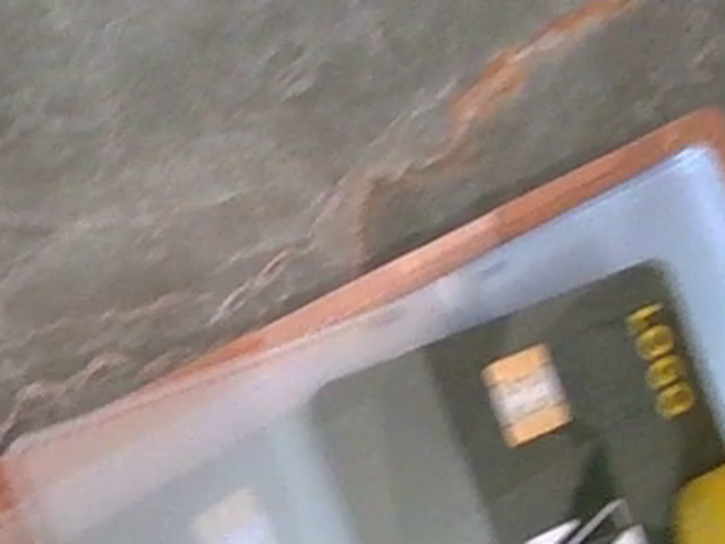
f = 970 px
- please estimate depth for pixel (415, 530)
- ~11.5 cm
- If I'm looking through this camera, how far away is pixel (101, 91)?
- ~12.1 cm
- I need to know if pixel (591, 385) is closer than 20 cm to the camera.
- yes
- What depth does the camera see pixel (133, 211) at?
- ~11.9 cm
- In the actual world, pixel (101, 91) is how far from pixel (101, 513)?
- ~5.2 cm
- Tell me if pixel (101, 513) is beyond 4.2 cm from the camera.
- yes
